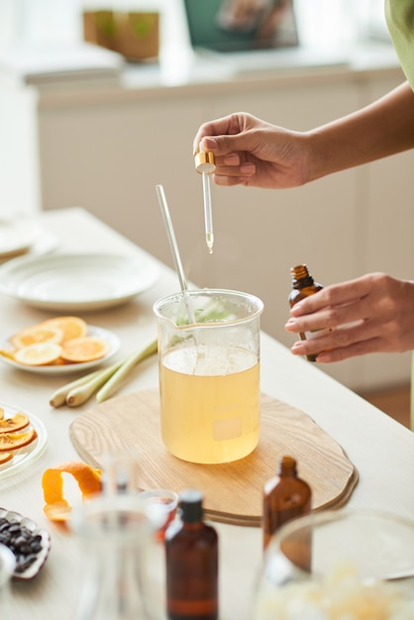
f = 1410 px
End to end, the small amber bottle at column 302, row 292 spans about 0.1m.
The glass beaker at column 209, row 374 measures 0.1m across.
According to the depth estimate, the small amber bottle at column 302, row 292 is 1.3m from the camera.
